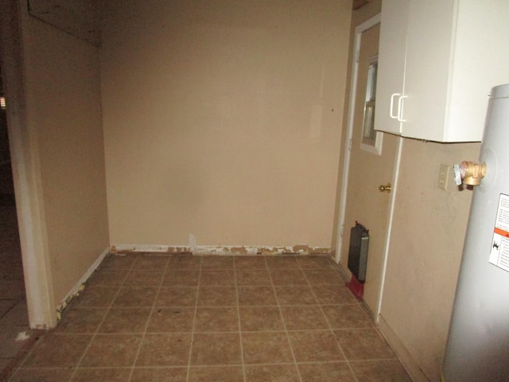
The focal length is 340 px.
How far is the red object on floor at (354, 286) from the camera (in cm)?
267.0
